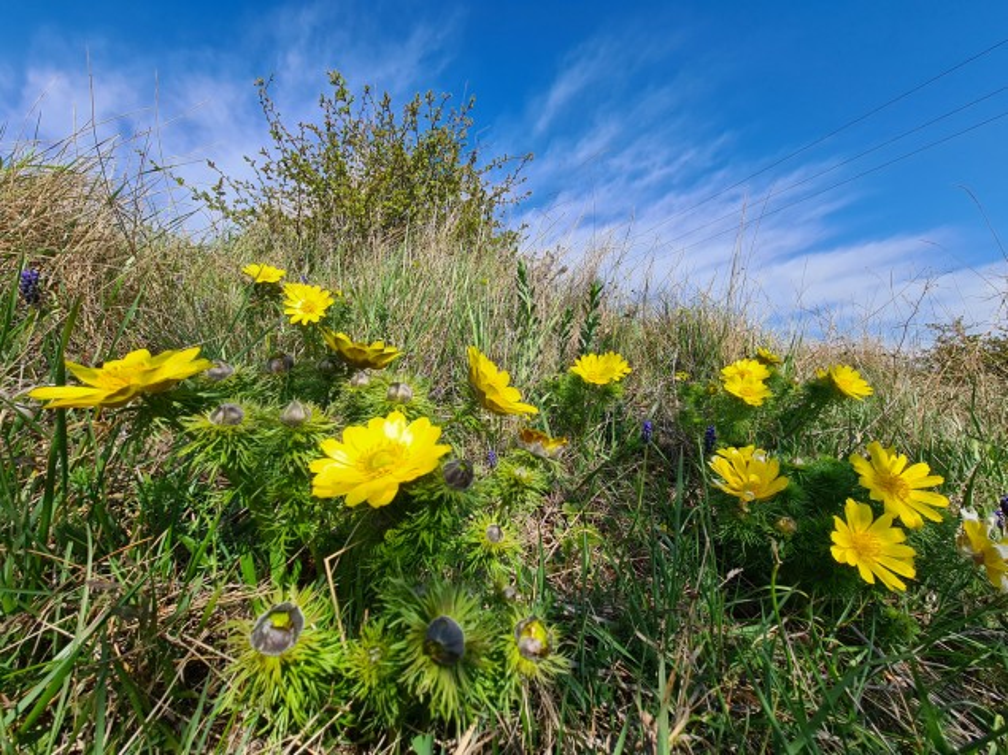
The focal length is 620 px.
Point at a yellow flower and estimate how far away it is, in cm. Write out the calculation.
Position in the image: (123, 379)
Edge pixels: (29, 395), (207, 359)
Size in the image = √((207 - 29)² + (395 - 359)²) = 182 px
Real size ≈ 6.3 cm
Depth = focal length · real size / size in the image = 620 · 6.3 / 182 = 21.5 cm
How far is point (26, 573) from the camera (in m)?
0.252
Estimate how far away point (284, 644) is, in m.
0.198
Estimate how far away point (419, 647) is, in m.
0.194
